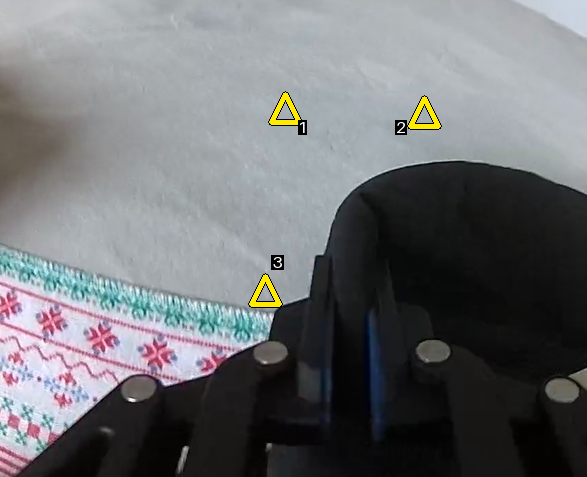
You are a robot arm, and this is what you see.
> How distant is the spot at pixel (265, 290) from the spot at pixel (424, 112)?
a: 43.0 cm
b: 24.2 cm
b
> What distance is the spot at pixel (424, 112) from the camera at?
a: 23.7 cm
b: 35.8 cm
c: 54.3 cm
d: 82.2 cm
b
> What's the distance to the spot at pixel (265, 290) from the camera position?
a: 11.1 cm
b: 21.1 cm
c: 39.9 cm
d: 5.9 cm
b
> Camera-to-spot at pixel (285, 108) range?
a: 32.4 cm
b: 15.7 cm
a
